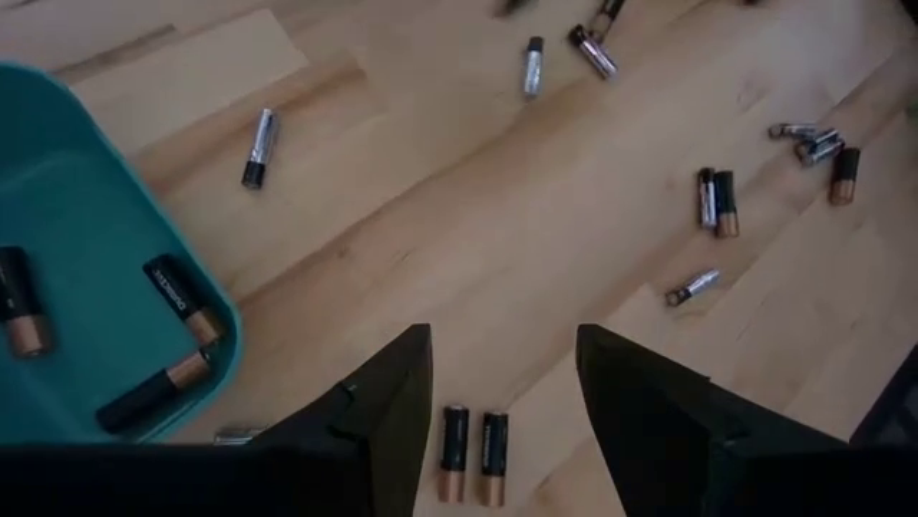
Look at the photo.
Tell me the along-axis distance from the gripper's tips to the teal tray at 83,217.
A: 64 millimetres B: 222 millimetres C: 120 millimetres
C
Which way, and how far, should the hand shift sideways to be centered on the black-and-copper battery at 23,318?
A: right 203 millimetres B: left 203 millimetres
B
Estimate the distance between the camera and the black-and-copper battery at 23,318.
A: 92 millimetres B: 202 millimetres C: 136 millimetres D: 300 millimetres
B
Give the horizontal offset in the image from the fingertips to the teal tray.
A: right 194 millimetres B: left 194 millimetres
B
